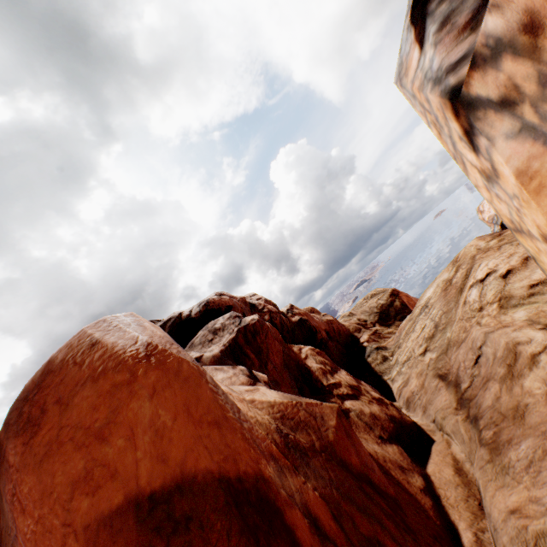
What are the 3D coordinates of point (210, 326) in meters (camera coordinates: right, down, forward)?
(-2.84, 2.41, 12.34)

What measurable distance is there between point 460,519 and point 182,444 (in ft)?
27.3

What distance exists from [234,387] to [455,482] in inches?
300

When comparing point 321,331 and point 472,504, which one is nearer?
point 472,504

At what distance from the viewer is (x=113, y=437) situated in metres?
1.64

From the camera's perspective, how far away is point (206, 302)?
48.7 ft

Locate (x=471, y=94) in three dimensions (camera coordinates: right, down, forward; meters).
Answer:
(3.13, -2.83, 4.33)

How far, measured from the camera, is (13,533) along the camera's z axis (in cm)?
191

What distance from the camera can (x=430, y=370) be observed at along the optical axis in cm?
1216

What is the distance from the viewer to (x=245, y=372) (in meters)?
5.06

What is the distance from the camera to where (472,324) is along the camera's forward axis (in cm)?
1055

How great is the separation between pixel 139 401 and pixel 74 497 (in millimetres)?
539

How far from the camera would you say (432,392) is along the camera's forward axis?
11.2 metres

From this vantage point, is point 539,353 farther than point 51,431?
Yes

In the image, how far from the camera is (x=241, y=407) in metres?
2.48

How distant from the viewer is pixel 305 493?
1.76 m

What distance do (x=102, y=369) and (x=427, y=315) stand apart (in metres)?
16.1

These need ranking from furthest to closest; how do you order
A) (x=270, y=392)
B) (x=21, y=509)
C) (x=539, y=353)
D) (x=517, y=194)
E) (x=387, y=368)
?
(x=387, y=368), (x=539, y=353), (x=517, y=194), (x=270, y=392), (x=21, y=509)

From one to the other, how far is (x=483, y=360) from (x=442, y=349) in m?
3.59

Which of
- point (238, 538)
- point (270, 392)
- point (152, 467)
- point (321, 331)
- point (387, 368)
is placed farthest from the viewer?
point (321, 331)

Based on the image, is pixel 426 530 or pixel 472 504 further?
pixel 472 504

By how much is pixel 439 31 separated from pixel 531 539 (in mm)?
9702

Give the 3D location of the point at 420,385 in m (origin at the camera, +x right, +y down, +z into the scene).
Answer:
(6.67, 5.11, 12.45)
